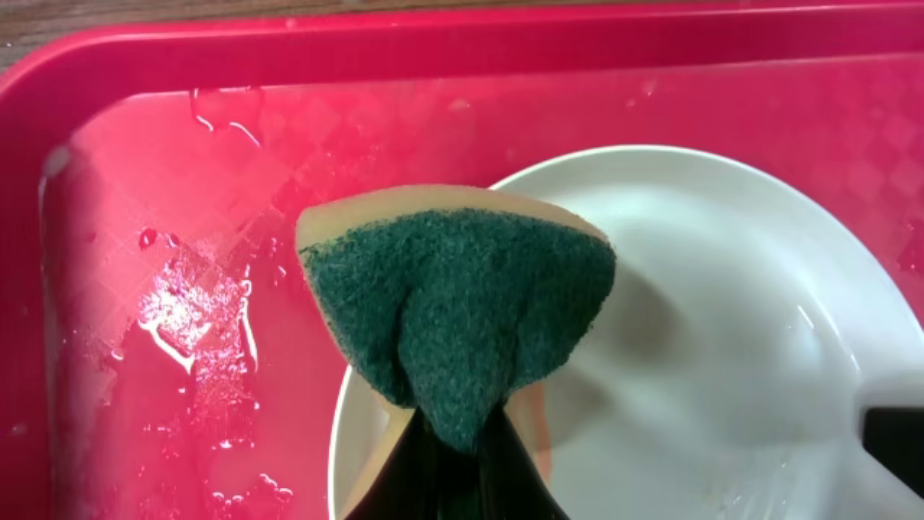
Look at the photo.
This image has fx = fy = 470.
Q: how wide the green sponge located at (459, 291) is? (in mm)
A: 40 millimeters
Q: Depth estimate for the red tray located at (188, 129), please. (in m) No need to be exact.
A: 0.15 meters
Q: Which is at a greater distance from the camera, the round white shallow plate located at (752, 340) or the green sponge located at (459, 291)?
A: the round white shallow plate
